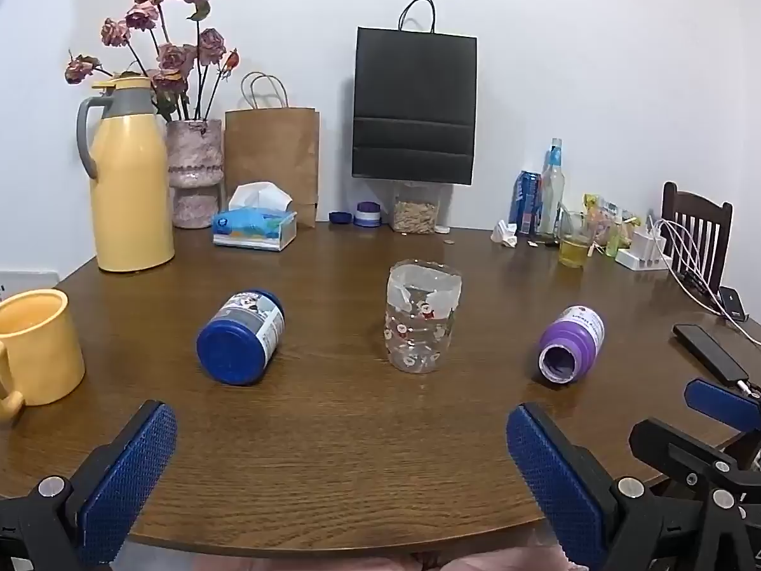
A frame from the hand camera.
[request] After a top-bottom mirror of this image, would the blue-lidded jar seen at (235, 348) sit in the left or right half?
[reply] Left
[request] To push the blue-lidded jar away from the yellow mug, which side of the blue-lidded jar does my hand go on, left or right, from the camera's view?
[reply] Left
[request] On the horizontal interval spanning the centers of the yellow mug and the purple bottle seen at (570, 345), which end, right or left, is the purple bottle seen at (570, 345) at?
[reply] Right
[request] Would the NumPy slice img[:, img.shape[1] // 2:] include the purple bottle seen at (570, 345)?
[reply] Yes
